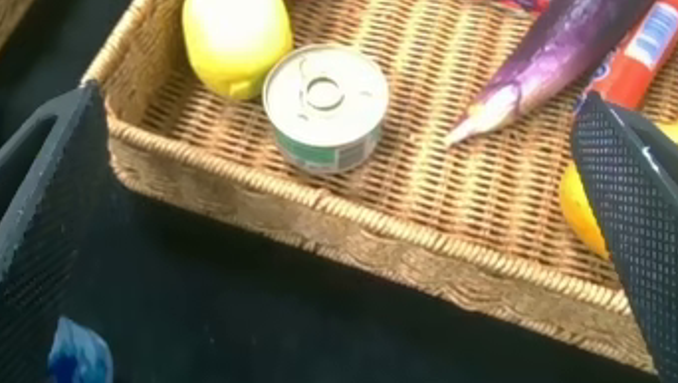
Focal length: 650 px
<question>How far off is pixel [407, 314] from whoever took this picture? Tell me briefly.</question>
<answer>Around 0.34 meters.</answer>
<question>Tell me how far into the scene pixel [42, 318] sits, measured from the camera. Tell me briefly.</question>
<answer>About 0.09 meters.</answer>
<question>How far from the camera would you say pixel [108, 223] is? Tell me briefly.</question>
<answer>0.35 meters.</answer>
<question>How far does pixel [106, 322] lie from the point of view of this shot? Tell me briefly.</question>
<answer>About 0.33 meters.</answer>
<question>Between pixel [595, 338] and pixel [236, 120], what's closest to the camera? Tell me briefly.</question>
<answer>Pixel [595, 338], it seems.</answer>
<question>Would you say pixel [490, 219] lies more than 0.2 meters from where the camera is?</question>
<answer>yes</answer>
